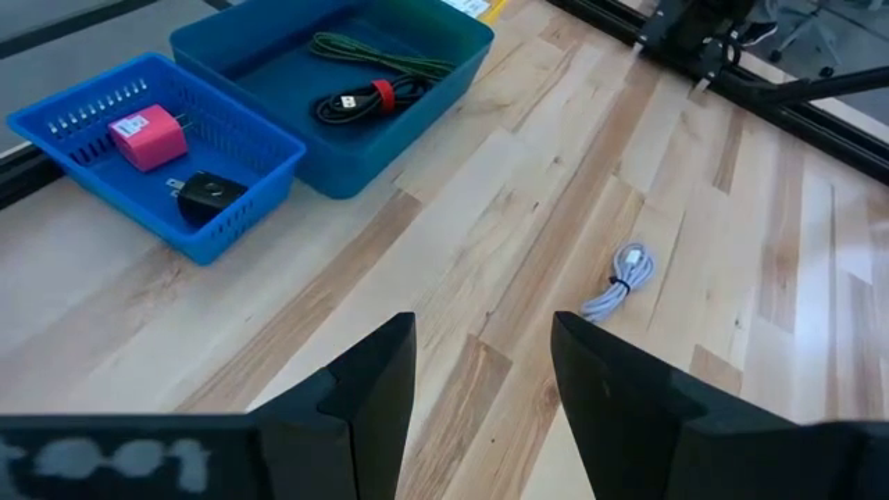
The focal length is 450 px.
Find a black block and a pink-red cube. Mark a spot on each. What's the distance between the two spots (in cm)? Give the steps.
Black block: at (209, 195), depth ≈ 31.5 cm
Pink-red cube: at (146, 136), depth ≈ 32.8 cm
Offset across the image ≈ 7.0 cm
Depth offset = 32.8 - 31.5 = 1.3 cm
Distance = sqrt(offset across the image^2 + depth offset^2) = sqrt(7.0^2 + 1.3^2) = 7.1 cm
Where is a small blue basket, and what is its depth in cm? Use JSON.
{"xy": [250, 209], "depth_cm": 31.5}
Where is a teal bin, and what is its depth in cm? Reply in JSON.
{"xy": [416, 118], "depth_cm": 39.3}
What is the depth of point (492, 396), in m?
0.32
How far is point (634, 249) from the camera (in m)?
0.43
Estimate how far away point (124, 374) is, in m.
0.27
